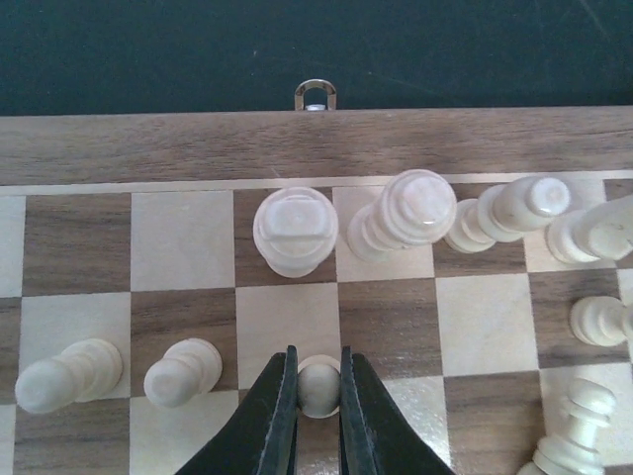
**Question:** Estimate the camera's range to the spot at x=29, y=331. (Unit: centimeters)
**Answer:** roughly 11.0 cm

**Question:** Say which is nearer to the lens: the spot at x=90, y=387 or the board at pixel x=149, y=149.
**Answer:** the spot at x=90, y=387

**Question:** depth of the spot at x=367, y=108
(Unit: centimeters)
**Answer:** roughly 15.2 cm

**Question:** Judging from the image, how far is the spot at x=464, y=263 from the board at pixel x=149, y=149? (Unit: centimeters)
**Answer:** roughly 10.4 cm

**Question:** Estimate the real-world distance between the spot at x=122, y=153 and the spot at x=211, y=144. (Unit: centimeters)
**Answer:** roughly 2.7 cm

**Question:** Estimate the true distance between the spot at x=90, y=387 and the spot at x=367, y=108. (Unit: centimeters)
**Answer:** roughly 13.0 cm

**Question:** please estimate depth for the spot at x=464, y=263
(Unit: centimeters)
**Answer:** roughly 12.2 cm

